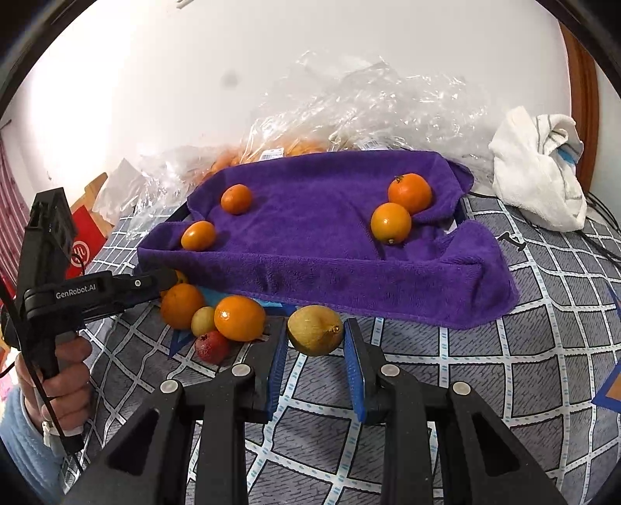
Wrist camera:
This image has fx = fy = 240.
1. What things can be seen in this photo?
There are orange and yellowish fruits, a small red fruit, a purple towel, a white cloth, clear plastic bags, a patterned cover, black gripper parts and a person's hand.
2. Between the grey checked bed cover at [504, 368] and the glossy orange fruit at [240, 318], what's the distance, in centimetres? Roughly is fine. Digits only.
17
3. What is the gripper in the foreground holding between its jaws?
Nothing, its jaws are open
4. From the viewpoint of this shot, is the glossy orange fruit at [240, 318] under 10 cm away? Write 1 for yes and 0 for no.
0
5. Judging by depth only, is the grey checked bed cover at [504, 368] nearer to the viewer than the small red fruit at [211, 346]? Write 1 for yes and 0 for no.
1
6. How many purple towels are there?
One purple towel
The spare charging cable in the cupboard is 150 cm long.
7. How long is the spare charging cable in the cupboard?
The spare charging cable is 150 cm long.
